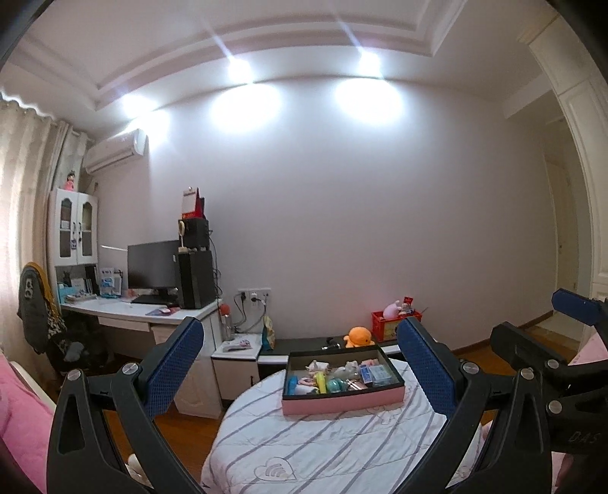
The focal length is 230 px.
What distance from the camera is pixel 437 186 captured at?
1611mm

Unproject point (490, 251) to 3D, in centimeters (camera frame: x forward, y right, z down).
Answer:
(159.2, 173.5, 1.1)

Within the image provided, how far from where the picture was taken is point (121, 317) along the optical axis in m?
1.127

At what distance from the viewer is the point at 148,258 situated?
1.512 meters

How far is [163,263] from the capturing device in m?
1.500

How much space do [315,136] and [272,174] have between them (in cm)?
45.1

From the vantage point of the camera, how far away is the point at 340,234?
1630 millimetres

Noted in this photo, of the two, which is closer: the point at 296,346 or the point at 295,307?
the point at 296,346

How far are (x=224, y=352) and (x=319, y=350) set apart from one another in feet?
2.962

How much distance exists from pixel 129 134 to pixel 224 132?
96.2cm

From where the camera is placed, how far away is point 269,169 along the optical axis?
1649mm

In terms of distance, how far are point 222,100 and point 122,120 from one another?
1.217 meters

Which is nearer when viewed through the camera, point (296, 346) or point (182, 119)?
point (296, 346)

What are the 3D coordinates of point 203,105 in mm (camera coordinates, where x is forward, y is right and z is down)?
(1681, -852, -1301)

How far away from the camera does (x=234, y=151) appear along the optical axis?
1661 mm

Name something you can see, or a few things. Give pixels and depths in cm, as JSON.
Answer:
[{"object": "pink tray", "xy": [342, 403], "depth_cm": 42.0}, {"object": "round table", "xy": [323, 445], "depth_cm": 31.8}, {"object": "yellow case", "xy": [321, 380], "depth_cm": 49.4}]

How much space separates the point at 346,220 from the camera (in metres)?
1.630
